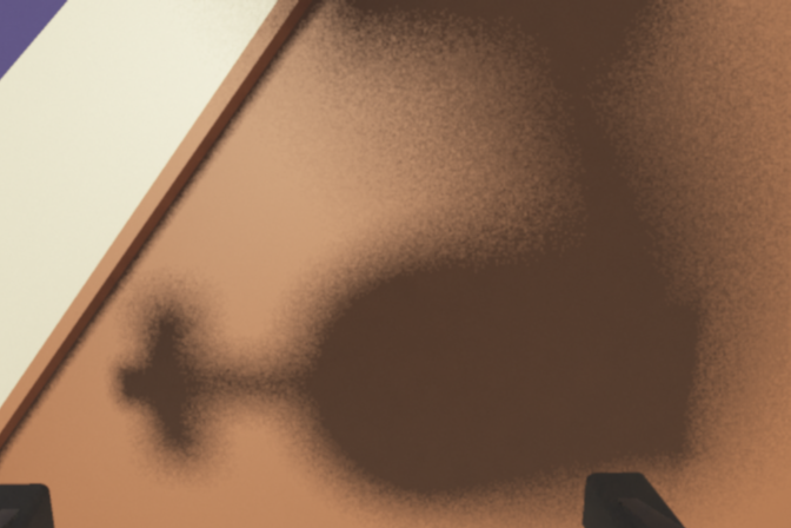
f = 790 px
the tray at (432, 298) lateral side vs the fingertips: right
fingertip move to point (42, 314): 5.9cm to the left, then 1.4cm up, then 5.1cm forward
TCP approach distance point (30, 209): 5.1cm
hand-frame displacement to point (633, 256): 6.1cm to the right, then 3.1cm up, then 3.8cm forward
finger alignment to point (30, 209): 5.9cm to the left, then 3.7cm up
